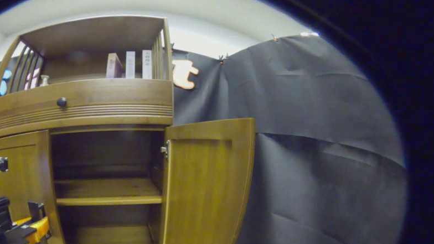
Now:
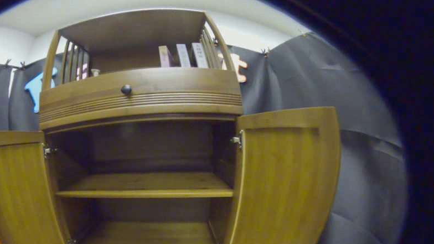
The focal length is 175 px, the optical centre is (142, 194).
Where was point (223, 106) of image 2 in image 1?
[153, 117]
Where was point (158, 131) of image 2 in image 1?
[97, 139]
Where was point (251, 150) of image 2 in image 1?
[175, 160]
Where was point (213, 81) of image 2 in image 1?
[147, 92]
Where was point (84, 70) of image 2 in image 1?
[35, 76]
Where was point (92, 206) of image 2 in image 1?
hidden
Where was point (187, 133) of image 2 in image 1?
[126, 140]
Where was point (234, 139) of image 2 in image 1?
[162, 148]
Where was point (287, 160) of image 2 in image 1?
[205, 170]
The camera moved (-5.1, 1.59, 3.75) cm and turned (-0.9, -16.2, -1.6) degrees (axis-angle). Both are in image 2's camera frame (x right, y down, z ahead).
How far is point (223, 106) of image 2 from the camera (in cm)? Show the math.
Same point in image 1: (153, 117)
Lens distortion: too large to triangulate
Depth by eye ≈ 34.6 cm
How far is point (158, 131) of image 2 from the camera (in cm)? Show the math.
Same point in image 1: (97, 139)
Lens distortion: too large to triangulate
Depth by eye ≈ 76.1 cm
